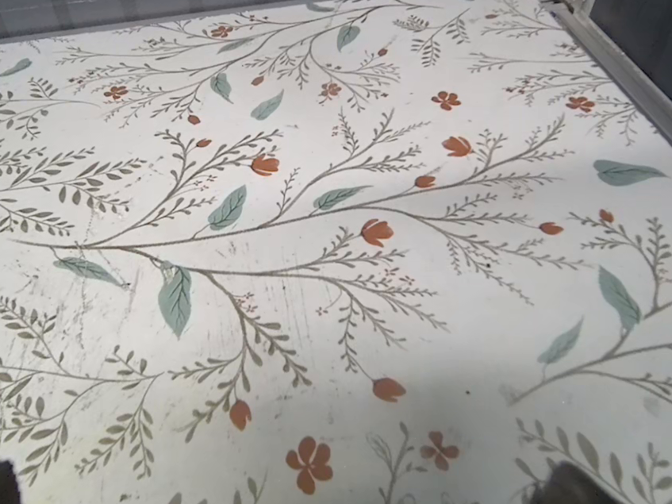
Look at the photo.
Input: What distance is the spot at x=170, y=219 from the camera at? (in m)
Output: 0.268 metres or so.
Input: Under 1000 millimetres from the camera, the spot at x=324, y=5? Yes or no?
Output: Yes
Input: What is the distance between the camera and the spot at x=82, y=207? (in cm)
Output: Depth: 27.3 centimetres.
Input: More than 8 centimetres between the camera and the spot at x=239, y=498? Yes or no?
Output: Yes
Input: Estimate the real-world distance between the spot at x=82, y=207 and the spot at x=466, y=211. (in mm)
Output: About 199 millimetres.
